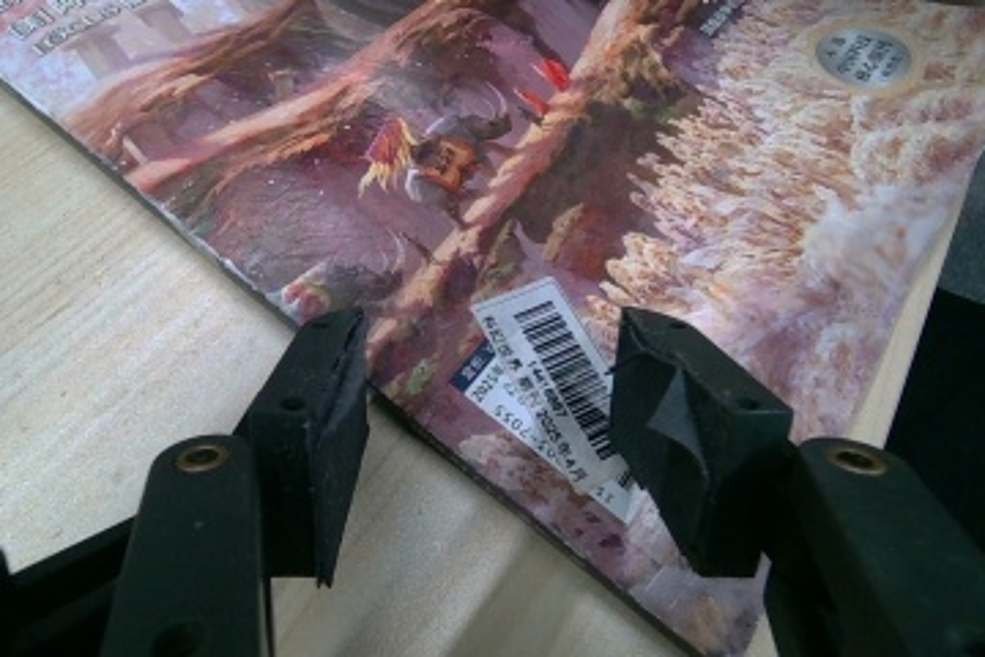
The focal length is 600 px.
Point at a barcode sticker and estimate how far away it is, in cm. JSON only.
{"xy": [543, 346], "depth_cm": 11.7}
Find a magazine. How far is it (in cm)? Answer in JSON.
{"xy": [493, 171], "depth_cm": 13.3}
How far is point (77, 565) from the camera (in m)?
0.060
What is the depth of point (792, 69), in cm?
15.9
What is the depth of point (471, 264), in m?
0.123
